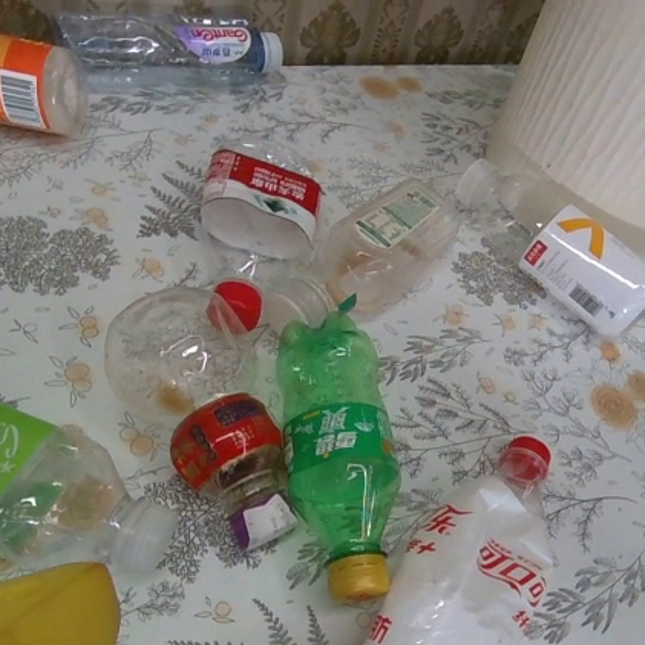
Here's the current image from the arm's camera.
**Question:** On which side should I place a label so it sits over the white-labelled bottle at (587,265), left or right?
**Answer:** Right

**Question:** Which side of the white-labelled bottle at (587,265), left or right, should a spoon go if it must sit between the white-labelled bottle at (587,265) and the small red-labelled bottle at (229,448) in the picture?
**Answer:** Left

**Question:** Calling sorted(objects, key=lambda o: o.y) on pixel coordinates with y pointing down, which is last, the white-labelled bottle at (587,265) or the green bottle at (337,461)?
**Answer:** The green bottle

